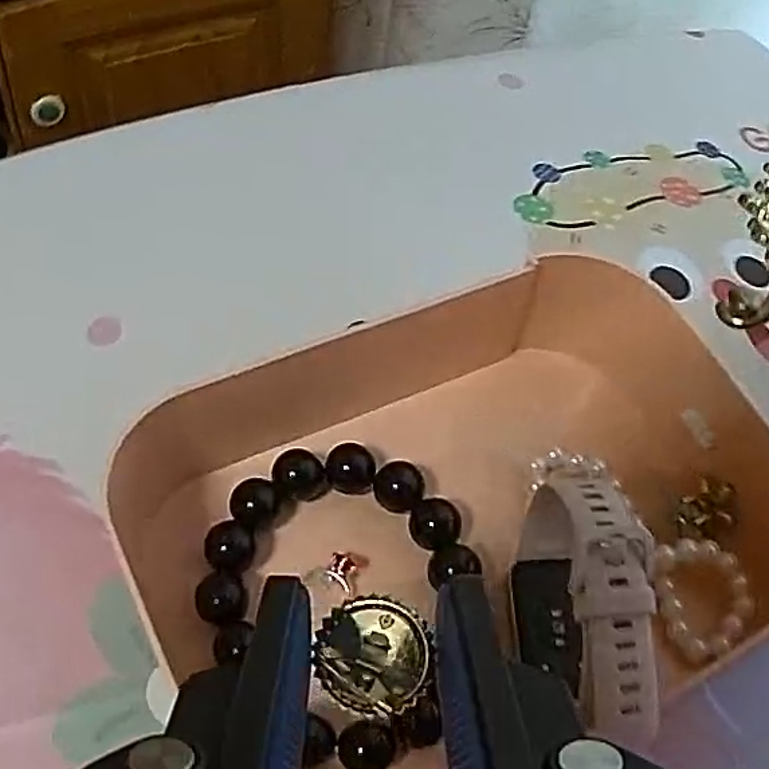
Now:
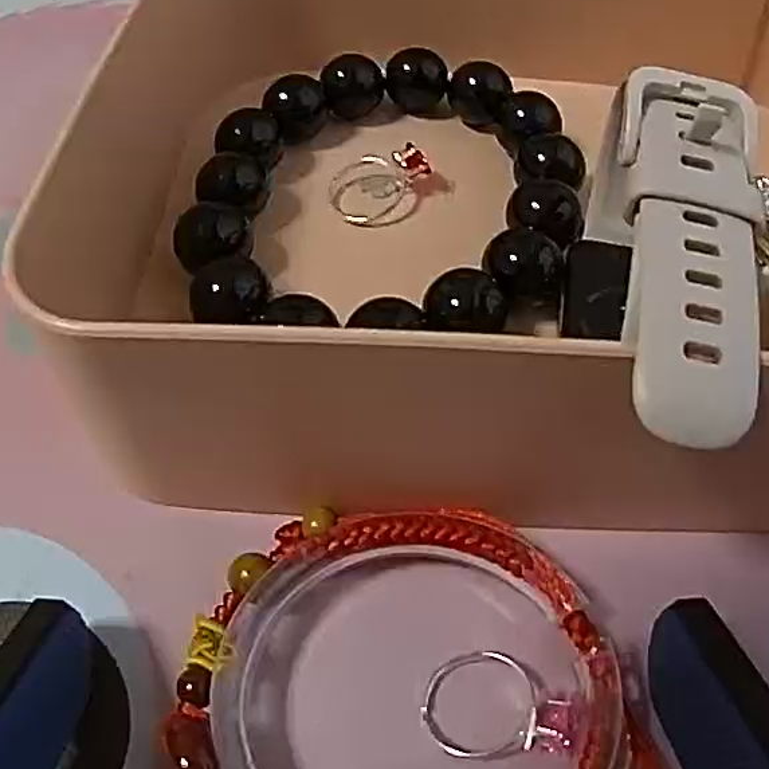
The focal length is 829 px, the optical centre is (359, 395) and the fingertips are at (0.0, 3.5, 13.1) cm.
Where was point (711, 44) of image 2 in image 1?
[488, 335]
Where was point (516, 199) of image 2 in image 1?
[432, 567]
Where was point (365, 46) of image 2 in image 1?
[251, 466]
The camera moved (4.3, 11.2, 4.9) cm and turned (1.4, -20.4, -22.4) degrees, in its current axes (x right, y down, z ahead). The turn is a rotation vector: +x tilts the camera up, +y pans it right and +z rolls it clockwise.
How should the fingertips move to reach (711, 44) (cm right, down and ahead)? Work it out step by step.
In image 1: (488, 335)
Lens distortion: too large to triangulate
Depth by eye ≈ 18.5 cm
Right of the camera ≈ 9.0 cm
Down from the camera ≈ -9.0 cm
Offset = (right, down, depth) − fingertips = (9.0, -9.0, 18.5) − (0.0, 3.5, 13.1) = (9.0, -12.5, 5.4) cm
Between the fingers? no
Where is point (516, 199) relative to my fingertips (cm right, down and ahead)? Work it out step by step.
In image 1: (432, 567)
Lens distortion: small
Without the rotation = (432, 567) rotated by (-1.4, 20.4, 22.4) degrees = (660, 680)
Parallax in y = 680 − 199 = 481 px
Pixels from centre = 680 − 395 = 285 px
Depth = (focal length × move down − pixels from centre × move ahead) ÷ parallax = (829 × 11.2 − 285 × 4.9) ÷ 481 = (9284.8 − 1396.5) ÷ 481 = 7888.3 ÷ 481 = 16.4 cm
Right of the camera ≈ 3.2 cm
Down from the camera ≈ -4.0 cm
Offset = (right, down, depth) − fingertips = (3.2, -4.0, 16.4) − (0.0, 3.5, 13.1) = (3.2, -7.5, 3.3) cm
Between the fingers? no
